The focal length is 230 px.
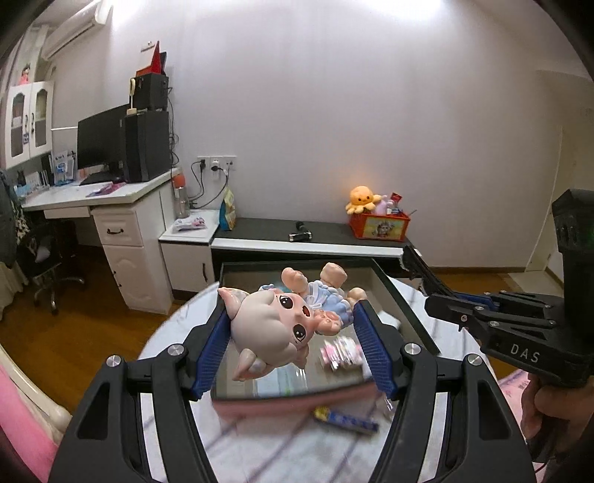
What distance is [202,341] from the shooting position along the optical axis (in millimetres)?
80

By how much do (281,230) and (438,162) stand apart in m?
1.18

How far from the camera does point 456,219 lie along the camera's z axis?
1.49 metres

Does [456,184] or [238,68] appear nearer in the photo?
[238,68]

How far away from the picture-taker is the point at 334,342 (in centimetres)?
28.2

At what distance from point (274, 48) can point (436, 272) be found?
2073mm

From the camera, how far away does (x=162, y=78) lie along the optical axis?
2.742ft

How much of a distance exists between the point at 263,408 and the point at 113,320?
136.5 centimetres

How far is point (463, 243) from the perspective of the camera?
1596 mm

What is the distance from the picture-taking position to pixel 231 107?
43.65 inches

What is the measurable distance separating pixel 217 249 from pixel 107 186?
74.6cm

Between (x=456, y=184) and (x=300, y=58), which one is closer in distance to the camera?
(x=300, y=58)

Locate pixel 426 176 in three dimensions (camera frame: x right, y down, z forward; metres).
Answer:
(0.924, -0.469, 1.330)

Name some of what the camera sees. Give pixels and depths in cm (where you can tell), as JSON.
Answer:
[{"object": "orange plush octopus", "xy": [362, 199], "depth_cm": 121.8}, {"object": "white desk", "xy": [94, 201]}, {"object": "doll", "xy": [282, 323], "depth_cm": 9.8}, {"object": "black monitor", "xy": [100, 138]}, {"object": "orange bin", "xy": [379, 225], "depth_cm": 125.2}, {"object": "low dark-topped cabinet", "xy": [327, 232], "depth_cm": 132.2}]

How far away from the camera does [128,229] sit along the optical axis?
86.3 cm

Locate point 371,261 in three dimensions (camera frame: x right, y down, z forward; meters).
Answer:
(0.151, 0.031, 0.418)

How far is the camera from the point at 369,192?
1.22 m

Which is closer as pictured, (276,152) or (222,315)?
(222,315)
